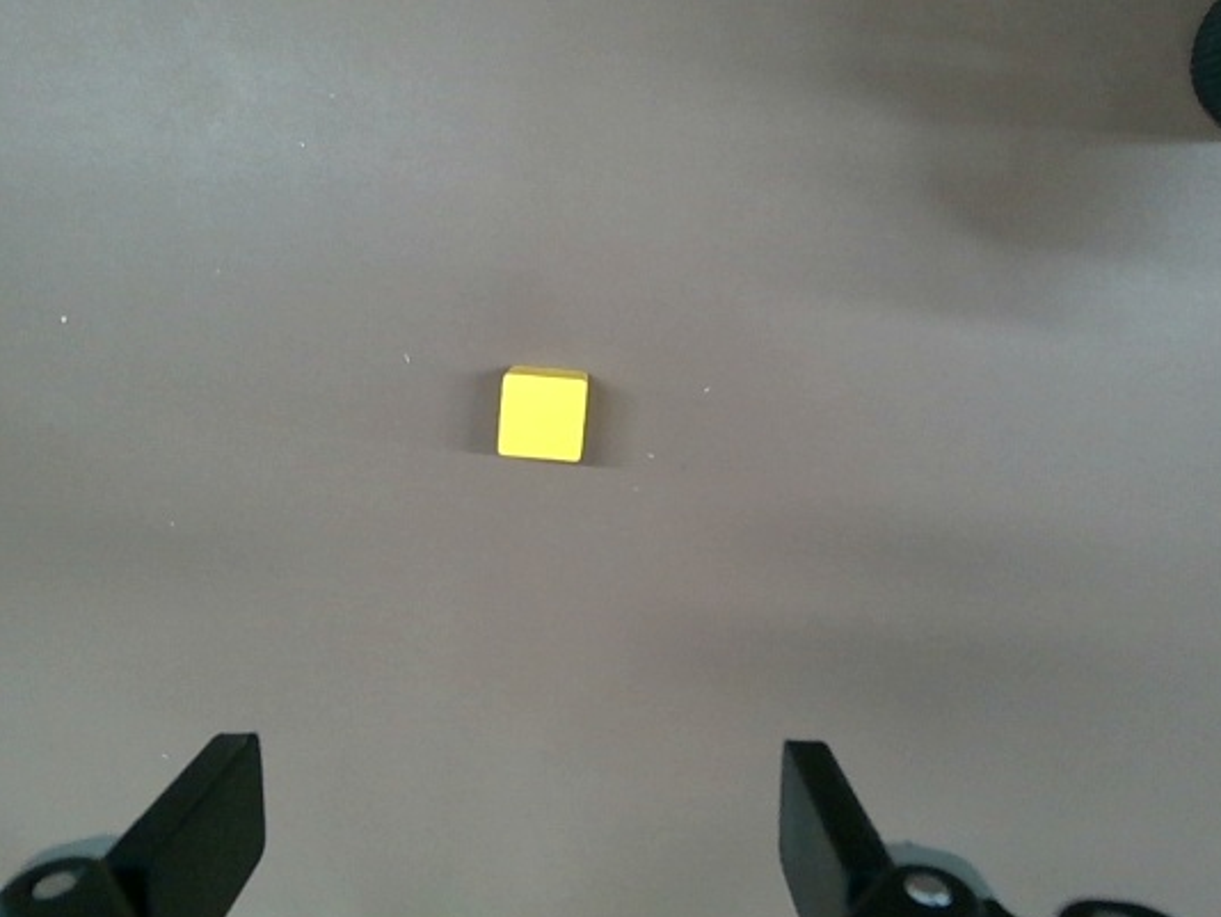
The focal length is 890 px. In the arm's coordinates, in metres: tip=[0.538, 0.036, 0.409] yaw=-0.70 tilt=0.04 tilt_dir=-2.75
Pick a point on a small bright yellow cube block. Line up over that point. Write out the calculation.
Small bright yellow cube block: pixel (545, 401)
Where the gripper would land: (576, 445)
Error right in the picture: about -0.019 m
Error up in the picture: about 0.027 m
Picture right, in the arm's axes = (cos(yaw), sin(yaw)) = (cos(-0.70), sin(-0.70)) = (0.765, -0.644)
Picture up, in the arm's axes = (-sin(yaw), cos(yaw)) = (0.644, 0.765)
Move = error right * picture right + error up * picture up = -0.019 * (0.765, -0.644) + 0.027 * (0.644, 0.765) = (0.003, 0.033) m
New position = tip + move = (0.538, 0.036) + (0.003, 0.033) = (0.541, 0.069) m
Length of the move = sqrt(0.003^2 + 0.033^2) = 0.033 m
Lined up before moving (within 0.02 m)? 0.033 >= 0.02, so no
